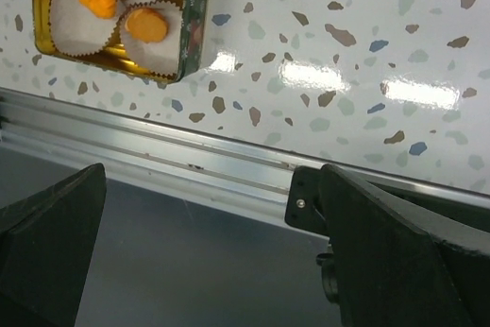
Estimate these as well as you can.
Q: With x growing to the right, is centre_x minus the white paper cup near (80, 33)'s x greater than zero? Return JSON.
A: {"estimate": "yes"}
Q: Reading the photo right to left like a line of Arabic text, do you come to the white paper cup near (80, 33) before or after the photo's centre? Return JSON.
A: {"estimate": "after"}
